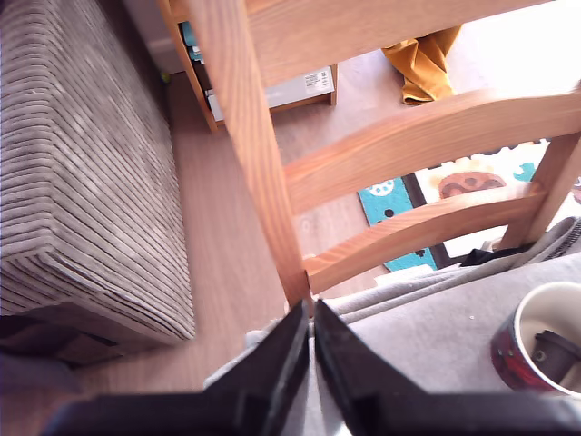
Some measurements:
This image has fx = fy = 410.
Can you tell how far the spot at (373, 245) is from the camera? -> That's 420 mm.
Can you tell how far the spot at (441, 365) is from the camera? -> That's 334 mm.
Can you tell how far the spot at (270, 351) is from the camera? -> That's 95 mm.
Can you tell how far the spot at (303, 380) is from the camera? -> That's 112 mm.
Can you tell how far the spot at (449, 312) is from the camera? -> That's 344 mm.
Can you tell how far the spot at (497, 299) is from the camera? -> That's 339 mm.
